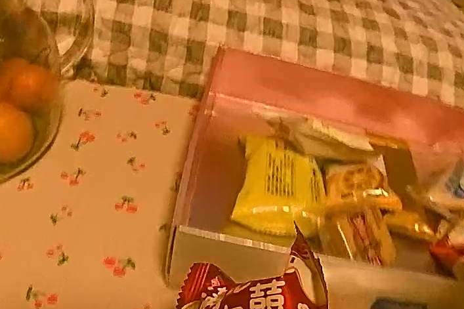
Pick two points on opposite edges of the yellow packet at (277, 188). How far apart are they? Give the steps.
Actual size ≈ 5.2 cm
Edges: (243, 183), (325, 196)
Size in pixels = √((325 - 243)² + (196 - 183)²) = 83 px
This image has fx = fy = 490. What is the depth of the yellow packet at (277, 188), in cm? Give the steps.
Distance from the camera = focal length · actual size / size in pixels = 490 · 5.2 / 83 = 30.7 cm
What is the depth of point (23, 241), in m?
0.26
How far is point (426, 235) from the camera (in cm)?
31.8
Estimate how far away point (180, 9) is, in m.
0.37
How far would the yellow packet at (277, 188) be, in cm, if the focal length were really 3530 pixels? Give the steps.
Distance from the camera = focal length · actual size / size in pixels = 3530 · 5.2 / 83 = 221.2 cm
